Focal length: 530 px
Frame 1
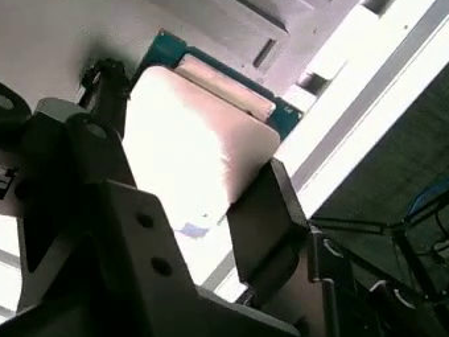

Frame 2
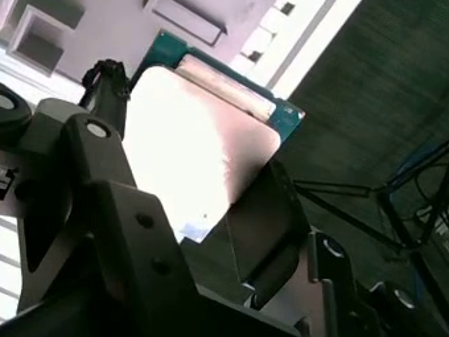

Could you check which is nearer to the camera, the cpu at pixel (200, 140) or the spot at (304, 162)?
The cpu at pixel (200, 140).

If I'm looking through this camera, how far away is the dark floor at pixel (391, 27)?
1257mm.

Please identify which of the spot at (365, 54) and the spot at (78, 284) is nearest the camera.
The spot at (78, 284).

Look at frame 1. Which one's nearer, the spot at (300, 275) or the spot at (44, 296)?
The spot at (44, 296).

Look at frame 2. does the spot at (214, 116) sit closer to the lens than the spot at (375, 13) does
Yep.

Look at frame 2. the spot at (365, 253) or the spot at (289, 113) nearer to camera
The spot at (289, 113).

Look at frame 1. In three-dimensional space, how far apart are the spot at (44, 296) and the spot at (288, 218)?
65mm.

